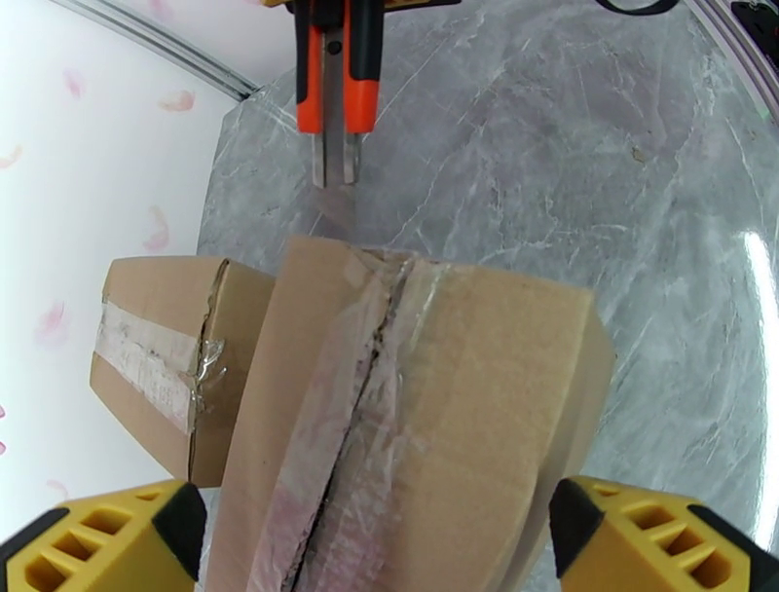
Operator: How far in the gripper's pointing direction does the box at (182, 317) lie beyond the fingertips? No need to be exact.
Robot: Roughly 14 centimeters
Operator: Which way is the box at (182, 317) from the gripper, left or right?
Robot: Left
